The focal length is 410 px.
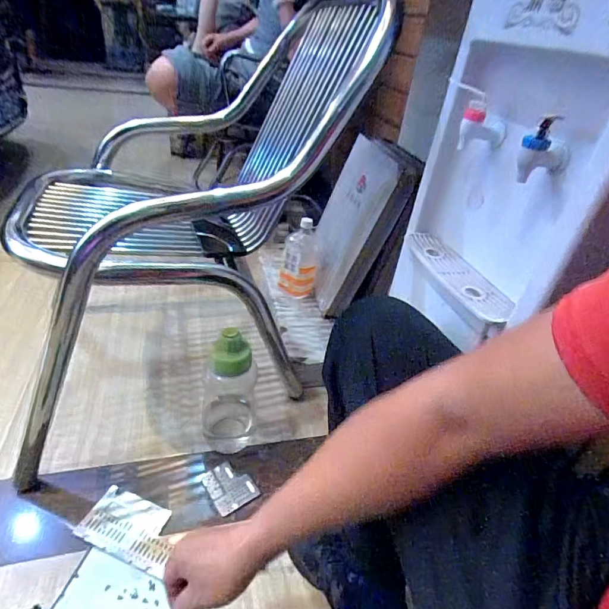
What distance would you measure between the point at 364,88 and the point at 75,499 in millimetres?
834

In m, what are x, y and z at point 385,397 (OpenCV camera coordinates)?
(0.075, 0.086, 0.379)

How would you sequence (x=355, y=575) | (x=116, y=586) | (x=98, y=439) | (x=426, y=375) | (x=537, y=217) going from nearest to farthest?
(x=426, y=375), (x=537, y=217), (x=355, y=575), (x=116, y=586), (x=98, y=439)

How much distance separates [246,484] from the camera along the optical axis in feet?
2.535

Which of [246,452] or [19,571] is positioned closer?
[19,571]

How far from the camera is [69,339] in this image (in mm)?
631

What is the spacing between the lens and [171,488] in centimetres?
75.4

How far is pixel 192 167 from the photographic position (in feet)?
8.237

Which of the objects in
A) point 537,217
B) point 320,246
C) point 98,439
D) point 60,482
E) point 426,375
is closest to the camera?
point 426,375

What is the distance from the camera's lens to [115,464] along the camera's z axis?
2.570 ft

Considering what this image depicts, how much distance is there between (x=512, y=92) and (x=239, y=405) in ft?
2.366

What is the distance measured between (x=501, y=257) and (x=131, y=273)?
0.524 metres

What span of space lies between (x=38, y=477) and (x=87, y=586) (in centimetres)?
22.5

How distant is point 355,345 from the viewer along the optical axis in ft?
1.674

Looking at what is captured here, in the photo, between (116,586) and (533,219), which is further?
(116,586)

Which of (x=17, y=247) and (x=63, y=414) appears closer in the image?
(x=17, y=247)

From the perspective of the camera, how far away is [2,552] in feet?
2.119

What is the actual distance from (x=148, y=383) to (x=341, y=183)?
2.439ft

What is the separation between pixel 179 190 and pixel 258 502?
69.8 cm

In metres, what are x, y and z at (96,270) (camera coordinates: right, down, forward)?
(-0.304, -0.050, 0.597)

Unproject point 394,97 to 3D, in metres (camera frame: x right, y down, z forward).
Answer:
(0.283, -0.650, 1.282)

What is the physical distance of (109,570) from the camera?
0.637 meters

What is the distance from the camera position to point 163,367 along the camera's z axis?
1.008 metres
